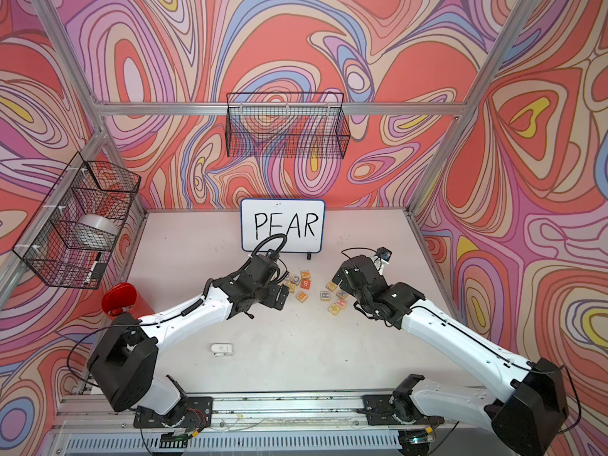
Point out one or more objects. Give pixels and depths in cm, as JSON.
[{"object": "white tape roll in basket", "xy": [103, 232], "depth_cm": 71.4}]
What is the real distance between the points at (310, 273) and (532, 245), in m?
0.601
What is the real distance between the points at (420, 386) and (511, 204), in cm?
53.7
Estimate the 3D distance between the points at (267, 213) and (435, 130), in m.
0.656
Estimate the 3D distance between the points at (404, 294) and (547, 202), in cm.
43.9
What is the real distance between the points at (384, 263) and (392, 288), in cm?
12.6
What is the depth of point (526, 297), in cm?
71.6
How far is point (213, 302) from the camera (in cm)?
55.7
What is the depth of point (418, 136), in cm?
101.2
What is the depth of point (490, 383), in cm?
43.7
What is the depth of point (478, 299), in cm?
88.6
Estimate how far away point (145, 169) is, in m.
1.102
